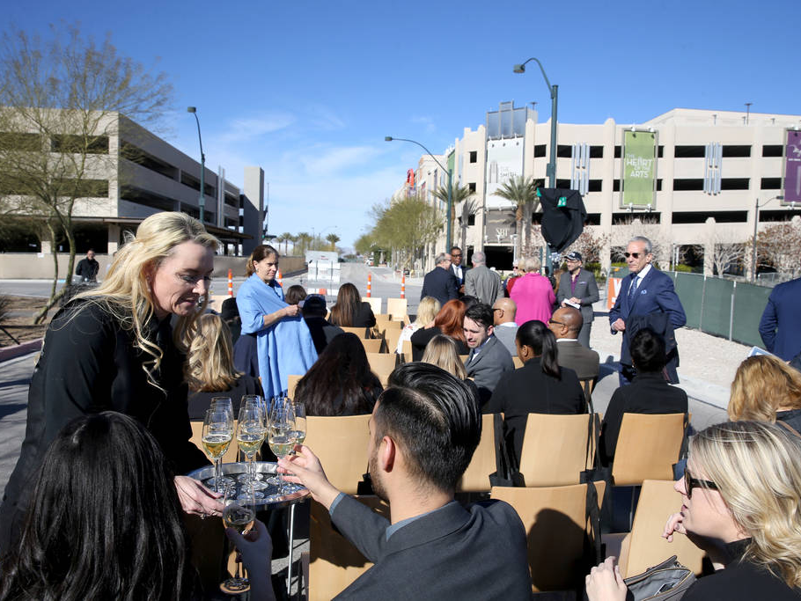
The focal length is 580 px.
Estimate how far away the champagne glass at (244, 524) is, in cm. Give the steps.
Edges: (235, 487), (230, 594)
Actual size ~ 32.7 cm
Size in pixels = sqrt((235 - 230)**2 + (594 - 487)**2) = 107 px
Depth = focal length * actual size / size in pixels = 580 * 32.7 / 107 = 177.3 cm
